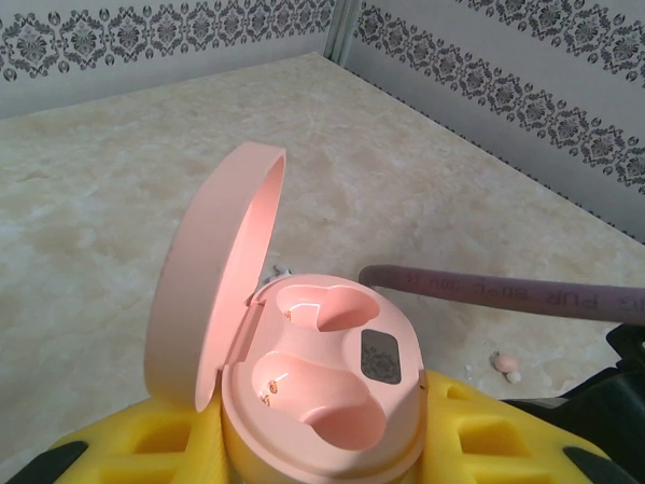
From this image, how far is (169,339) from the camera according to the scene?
0.202 ft

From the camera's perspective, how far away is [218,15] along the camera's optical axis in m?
0.647

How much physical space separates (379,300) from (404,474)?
4.5 centimetres

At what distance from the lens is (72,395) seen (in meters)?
0.296

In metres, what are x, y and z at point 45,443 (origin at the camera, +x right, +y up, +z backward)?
(-0.180, -0.131, -0.271)

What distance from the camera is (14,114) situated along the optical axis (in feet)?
1.652

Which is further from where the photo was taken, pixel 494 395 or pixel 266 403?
pixel 494 395

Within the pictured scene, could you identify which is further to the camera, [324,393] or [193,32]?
[193,32]

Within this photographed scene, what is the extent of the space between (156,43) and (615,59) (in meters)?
0.669

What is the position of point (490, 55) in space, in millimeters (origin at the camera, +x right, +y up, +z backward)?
(290, 322, -729)

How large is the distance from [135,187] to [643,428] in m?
0.467

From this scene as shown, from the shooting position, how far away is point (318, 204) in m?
0.514

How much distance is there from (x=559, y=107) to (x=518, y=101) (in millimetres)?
66

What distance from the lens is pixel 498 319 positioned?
1.478ft

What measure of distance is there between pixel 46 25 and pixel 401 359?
1.905 ft

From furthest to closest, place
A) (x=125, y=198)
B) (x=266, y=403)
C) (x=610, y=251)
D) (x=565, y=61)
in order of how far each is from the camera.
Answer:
(x=565, y=61), (x=610, y=251), (x=125, y=198), (x=266, y=403)

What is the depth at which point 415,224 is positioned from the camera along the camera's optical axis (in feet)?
1.745

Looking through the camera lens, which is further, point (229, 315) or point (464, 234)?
point (464, 234)

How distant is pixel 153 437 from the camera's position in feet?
0.229

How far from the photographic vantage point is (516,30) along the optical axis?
0.689m

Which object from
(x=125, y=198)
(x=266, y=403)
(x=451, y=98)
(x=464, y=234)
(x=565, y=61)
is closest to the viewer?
(x=266, y=403)

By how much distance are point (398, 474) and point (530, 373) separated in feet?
1.315

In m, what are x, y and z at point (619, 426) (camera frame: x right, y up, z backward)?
(0.072, -0.044, -0.101)
